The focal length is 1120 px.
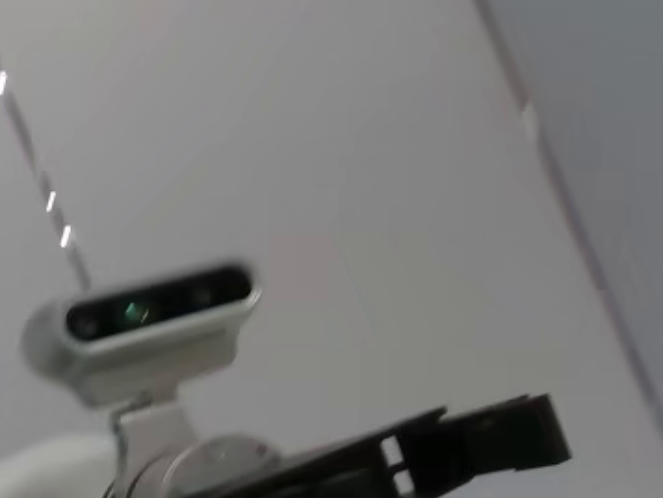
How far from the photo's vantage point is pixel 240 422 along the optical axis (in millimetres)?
860

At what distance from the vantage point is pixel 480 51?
0.968 meters

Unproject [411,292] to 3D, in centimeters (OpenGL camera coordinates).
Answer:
(6.5, -3.5, -91.3)

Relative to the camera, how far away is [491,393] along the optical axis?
916mm

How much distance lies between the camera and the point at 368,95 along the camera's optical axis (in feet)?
3.063

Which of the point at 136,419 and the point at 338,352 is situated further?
the point at 338,352

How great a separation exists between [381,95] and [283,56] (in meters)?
0.087

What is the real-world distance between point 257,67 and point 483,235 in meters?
0.230

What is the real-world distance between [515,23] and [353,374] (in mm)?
318

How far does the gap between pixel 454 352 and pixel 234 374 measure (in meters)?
0.182

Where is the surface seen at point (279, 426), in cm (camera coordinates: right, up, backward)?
(-4.1, -13.8, -86.7)

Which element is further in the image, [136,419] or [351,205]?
[351,205]

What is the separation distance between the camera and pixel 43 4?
881mm

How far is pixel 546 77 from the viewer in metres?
0.923

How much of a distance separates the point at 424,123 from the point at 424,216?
79 millimetres

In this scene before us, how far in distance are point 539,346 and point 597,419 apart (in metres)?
0.079

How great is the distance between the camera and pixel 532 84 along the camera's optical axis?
37.31 inches

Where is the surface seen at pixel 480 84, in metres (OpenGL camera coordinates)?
(0.126, 0.139, -0.962)

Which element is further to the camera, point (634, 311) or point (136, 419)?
point (634, 311)

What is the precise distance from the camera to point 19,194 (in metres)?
0.850

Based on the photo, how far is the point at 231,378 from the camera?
86.5 centimetres
